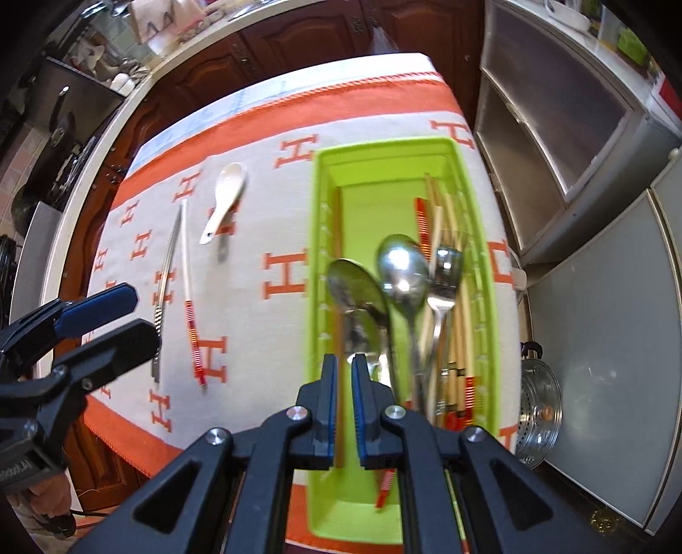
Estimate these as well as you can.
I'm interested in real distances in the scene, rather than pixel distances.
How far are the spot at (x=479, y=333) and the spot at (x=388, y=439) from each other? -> around 116 mm
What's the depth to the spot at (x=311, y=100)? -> around 286 mm
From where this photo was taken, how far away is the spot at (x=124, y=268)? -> around 306 mm
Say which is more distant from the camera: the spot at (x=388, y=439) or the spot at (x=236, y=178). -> the spot at (x=236, y=178)
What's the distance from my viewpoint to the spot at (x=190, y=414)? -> around 217 mm
